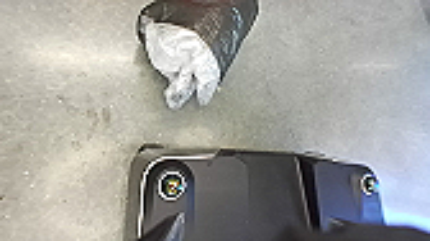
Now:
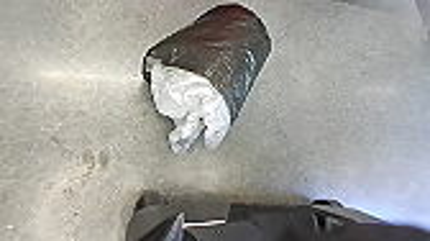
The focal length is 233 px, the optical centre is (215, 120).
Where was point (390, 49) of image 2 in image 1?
[380, 15]
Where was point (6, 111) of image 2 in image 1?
[14, 71]
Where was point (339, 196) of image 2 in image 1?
[325, 151]
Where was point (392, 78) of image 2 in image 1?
[381, 43]
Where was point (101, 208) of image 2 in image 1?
[106, 159]
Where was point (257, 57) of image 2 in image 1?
[244, 17]
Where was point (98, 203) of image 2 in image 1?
[103, 154]
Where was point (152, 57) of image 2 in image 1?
[146, 16]
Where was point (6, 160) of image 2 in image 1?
[18, 114]
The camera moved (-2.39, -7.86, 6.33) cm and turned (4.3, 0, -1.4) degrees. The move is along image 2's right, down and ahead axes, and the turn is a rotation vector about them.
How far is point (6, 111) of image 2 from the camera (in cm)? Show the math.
Match in image 1: (14, 71)
Lens distortion: small
With the camera's turn undone = (14, 71) rotated by (-4.3, 0, 1.4) degrees = (18, 84)
Disparity in y = 84 - 111 = -27 px
Pixels from centre = 84 - 120 = -36 px
Depth = (focal length * move down - pixels from centre * move ahead) / disparity = (233 * (-7.86) - (-36) * 6.33) / (-27) = (-1831.38 - (-227.88)) / (-27) = -1603.5 / (-27) = 59.4 cm
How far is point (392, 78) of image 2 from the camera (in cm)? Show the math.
Match in image 1: (381, 43)
Lens distortion: small
With the camera's turn undone = (381, 43) rotated by (-4.3, 0, 1.4) degrees = (379, 66)
Disparity in x = 379 - 392 = -13 px
Pixels from centre = 379 - 215 = 164 px
Depth = (focal length * move right - pixels from centre * move ahead) / disparity = (233 * (-2.39) - 164 * 6.33) / (-13) = (-556.87 - 1038.12) / (-13) = -1594.99 / (-13) = 122.7 cm
